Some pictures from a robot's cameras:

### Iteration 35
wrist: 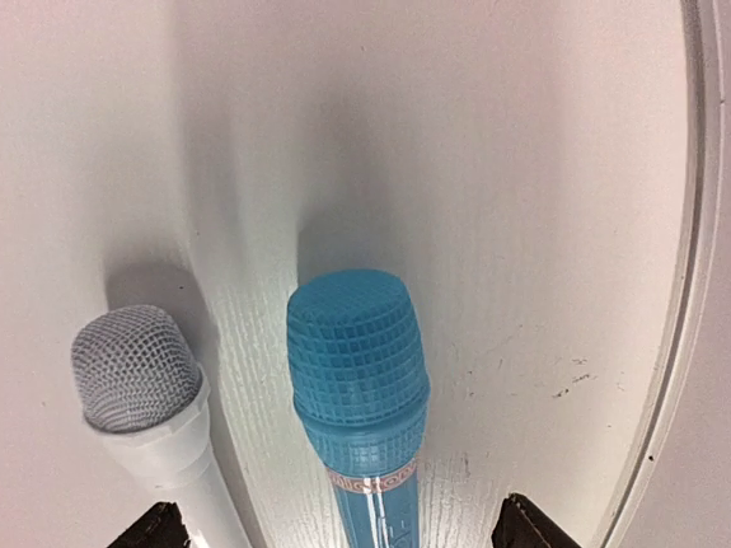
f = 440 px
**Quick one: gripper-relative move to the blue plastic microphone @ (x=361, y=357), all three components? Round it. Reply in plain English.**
That's 0.01 m right, 0.02 m up and 0.04 m forward.


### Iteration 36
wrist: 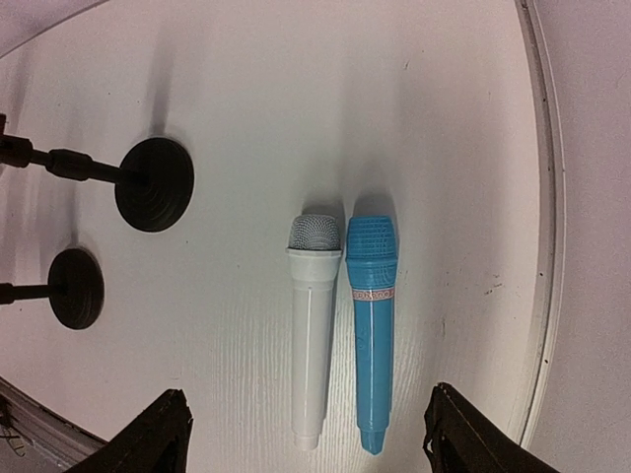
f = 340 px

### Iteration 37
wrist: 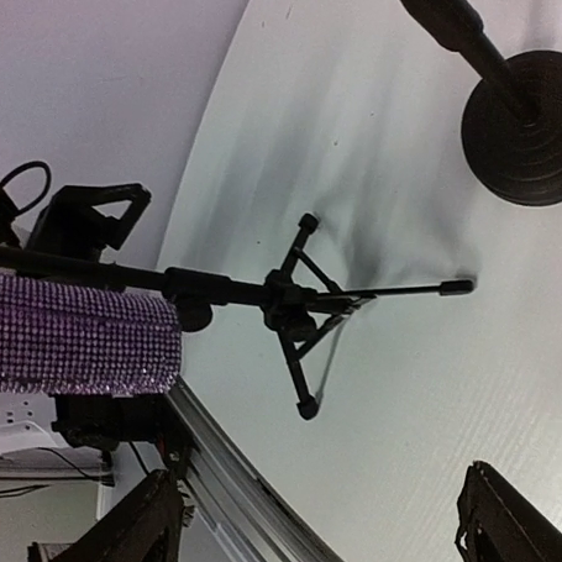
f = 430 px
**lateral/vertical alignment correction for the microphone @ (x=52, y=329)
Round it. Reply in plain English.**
That's 0.08 m left and 0.02 m up.

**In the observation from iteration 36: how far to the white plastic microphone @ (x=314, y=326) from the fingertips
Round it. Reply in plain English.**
Approximately 0.20 m.

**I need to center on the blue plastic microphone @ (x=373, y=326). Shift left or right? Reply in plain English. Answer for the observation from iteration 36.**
I'd say right.

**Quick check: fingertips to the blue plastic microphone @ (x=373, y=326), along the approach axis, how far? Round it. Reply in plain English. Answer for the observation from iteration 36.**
0.15 m.

